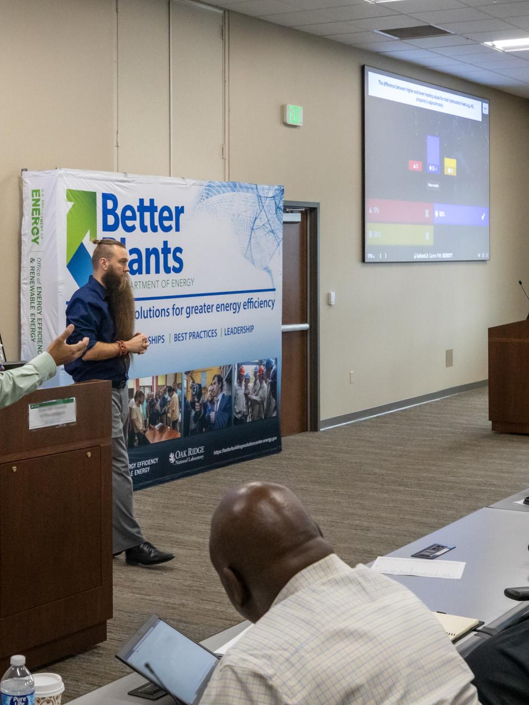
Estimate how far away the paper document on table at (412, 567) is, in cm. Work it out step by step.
Edge pixels: (371, 565), (463, 570)
Physical size ≈ 25.1 cm
Size in pixels = √((463 − 371)² + (570 − 565)²) = 92 px
Focal length ≈ 970 px
Depth = focal length × physical size / size in pixels = 970 × 25.1 / 92 = 264.6 cm
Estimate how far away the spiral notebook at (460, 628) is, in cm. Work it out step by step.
Edge pixels: (435, 611), (455, 641)
Physical size ≈ 8.1 cm
Size in pixels = √((455 − 435)² + (641 − 611)²) = 36 px
Depth = focal length × physical size / size in pixels = 970 × 8.1 / 36 = 218.2 cm
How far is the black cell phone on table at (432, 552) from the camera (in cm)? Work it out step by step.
Edge pixels: (411, 555), (453, 546)
Physical size ≈ 12.4 cm
Size in pixels = √((453 − 411)² + (555 − 546)²) = 43 px
Depth = focal length × physical size / size in pixels = 970 × 12.4 / 43 = 279.7 cm
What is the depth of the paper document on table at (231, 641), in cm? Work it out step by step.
Edge pixels: (215, 654), (253, 625)
Physical size ≈ 9.9 cm
Size in pixels = √((253 − 215)² + (654 − 625)²) = 48 px
Depth = focal length × physical size / size in pixels = 970 × 9.9 / 48 = 200.1 cm
